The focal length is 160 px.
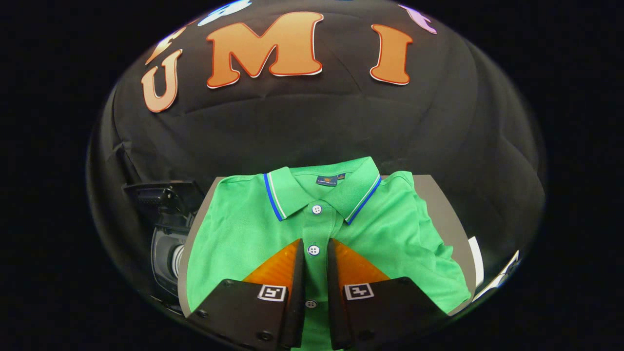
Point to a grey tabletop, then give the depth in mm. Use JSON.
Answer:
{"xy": [441, 207], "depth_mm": 182}

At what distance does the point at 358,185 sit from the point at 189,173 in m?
0.882

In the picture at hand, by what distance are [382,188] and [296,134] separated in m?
0.439

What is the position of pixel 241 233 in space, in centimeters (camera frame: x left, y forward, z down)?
(7.8, 14.0, 6.6)

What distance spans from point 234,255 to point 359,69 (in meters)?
0.581

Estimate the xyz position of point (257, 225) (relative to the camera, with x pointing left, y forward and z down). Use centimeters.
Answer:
(6.2, 15.1, 5.7)

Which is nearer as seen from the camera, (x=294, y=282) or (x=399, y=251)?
(x=294, y=282)

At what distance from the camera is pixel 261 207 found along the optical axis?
0.172 meters

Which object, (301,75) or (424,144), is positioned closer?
(301,75)

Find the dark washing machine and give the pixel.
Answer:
[165, 243]

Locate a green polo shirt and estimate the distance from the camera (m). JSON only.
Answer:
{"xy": [243, 234], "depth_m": 0.140}

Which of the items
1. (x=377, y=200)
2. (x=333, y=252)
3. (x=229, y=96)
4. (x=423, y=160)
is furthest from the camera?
(x=423, y=160)

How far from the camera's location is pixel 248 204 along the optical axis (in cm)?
17.2

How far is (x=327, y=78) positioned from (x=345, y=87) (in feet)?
0.233

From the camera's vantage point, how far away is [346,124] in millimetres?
525

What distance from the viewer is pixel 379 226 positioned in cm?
14.4

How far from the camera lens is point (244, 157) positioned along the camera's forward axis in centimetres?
60.4

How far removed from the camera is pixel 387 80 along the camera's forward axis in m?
0.389

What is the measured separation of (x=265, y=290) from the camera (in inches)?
2.25

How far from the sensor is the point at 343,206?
0.540ft
